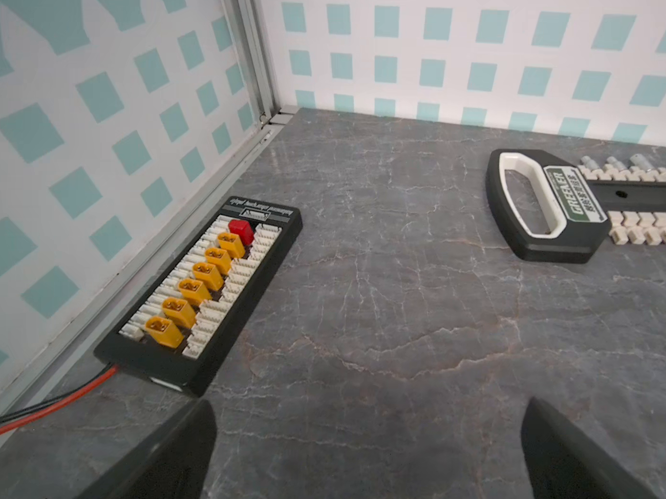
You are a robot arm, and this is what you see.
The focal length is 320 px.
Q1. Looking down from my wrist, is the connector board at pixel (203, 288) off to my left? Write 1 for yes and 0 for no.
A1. 1

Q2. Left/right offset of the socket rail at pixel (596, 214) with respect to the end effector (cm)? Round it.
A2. It comes to 19cm right.

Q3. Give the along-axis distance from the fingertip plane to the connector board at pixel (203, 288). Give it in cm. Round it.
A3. 11cm forward.

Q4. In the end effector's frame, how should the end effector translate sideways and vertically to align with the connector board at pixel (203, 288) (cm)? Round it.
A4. You'd move 10cm left and 3cm down.

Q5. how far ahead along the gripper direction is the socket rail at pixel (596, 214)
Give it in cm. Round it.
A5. About 17cm.

